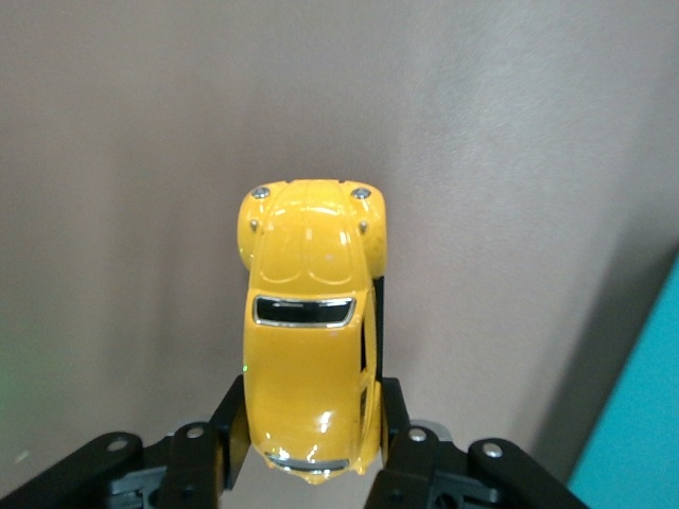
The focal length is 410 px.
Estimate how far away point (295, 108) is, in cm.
19.3
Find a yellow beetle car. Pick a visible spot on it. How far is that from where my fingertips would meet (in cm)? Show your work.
Where the fingertips would meet: pixel (317, 414), depth ≈ 16.4 cm
Yellow beetle car: pixel (312, 235), depth ≈ 11.7 cm
Ahead = object depth - fingertip depth = 11.7 - 16.4 = -4.7 cm
Right of the fingertips ≈ 0.2 cm
Down from the fingertips ≈ -6.9 cm
Distance = √(ahead² + right² + down²) = √((-4.7)² + 0.2² + (-6.9)²) = 8.4 cm
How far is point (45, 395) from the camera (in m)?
0.236
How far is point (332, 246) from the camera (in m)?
0.117
